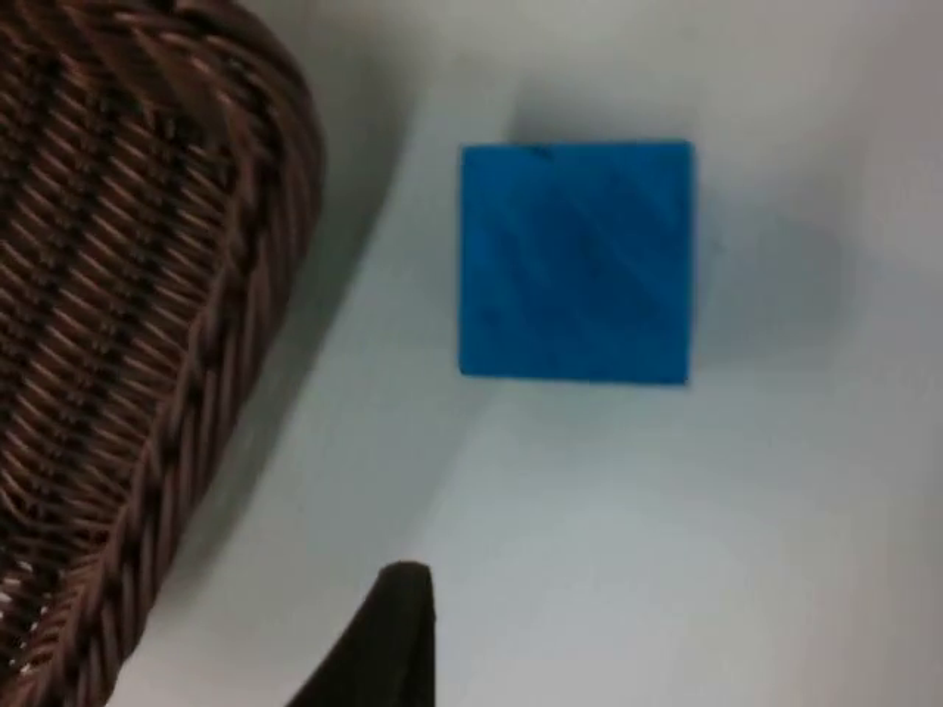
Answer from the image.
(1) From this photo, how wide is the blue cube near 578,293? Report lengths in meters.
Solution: 0.048 meters
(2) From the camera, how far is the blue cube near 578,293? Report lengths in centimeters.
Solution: 18.7 centimeters
